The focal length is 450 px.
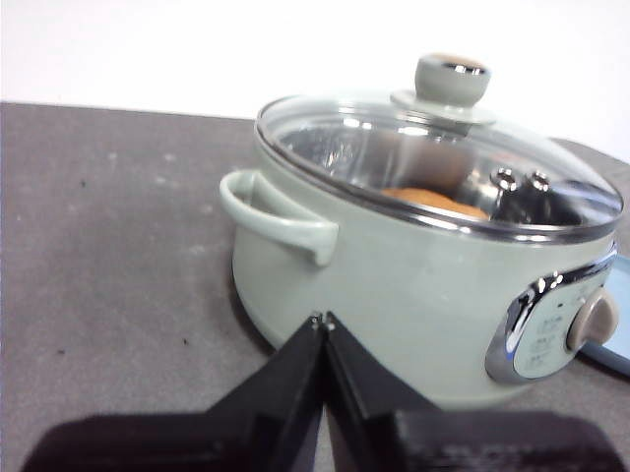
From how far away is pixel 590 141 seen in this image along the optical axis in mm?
1176

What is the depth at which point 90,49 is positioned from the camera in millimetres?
646

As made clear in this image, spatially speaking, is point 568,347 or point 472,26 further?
point 472,26

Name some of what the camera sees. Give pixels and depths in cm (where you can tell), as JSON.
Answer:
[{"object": "orange-brown potato", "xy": [434, 200]}, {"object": "lid", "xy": [442, 147]}, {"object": "steamer", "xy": [394, 286], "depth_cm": 22.1}]

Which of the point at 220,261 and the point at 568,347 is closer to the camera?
the point at 568,347

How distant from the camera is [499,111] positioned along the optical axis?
1.008 metres

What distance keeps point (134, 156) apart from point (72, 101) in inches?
8.45

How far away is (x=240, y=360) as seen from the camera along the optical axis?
11.65 inches

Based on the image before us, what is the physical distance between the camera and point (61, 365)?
269 mm

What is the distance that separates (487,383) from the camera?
0.245m

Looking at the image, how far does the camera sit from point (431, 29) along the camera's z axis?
837mm

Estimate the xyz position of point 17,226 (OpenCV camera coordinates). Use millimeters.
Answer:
(-259, -8, 381)

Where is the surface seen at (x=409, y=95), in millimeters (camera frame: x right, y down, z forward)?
(57, -93, 295)

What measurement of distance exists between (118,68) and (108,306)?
1.613 feet

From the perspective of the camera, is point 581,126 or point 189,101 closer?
point 189,101

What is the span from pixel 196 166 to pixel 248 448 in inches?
21.28

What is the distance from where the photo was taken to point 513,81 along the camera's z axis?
3.188ft

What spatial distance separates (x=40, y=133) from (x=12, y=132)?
1.20 inches
